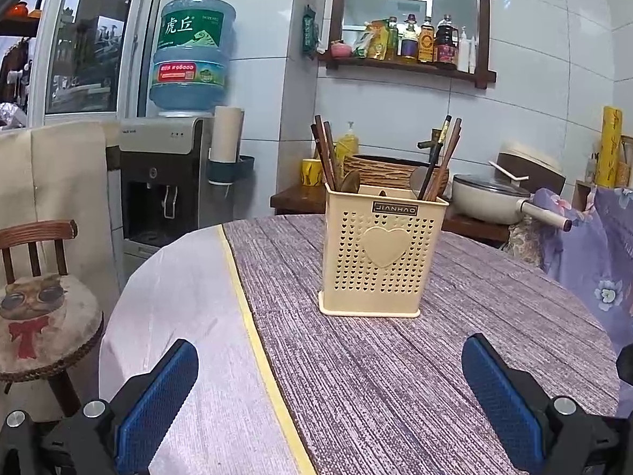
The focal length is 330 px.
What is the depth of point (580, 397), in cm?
25.5
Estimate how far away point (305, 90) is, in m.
1.219
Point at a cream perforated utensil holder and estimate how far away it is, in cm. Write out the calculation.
Position in the image: (379, 239)
Edge pixels: (323, 248), (432, 256)
Apparent size = √((432 - 323)² + (256 - 248)²) = 109 px
Real size ≈ 13.3 cm
Depth = focal length · real size / apparent size = 330 · 13.3 / 109 = 40.3 cm
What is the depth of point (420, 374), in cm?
30.7
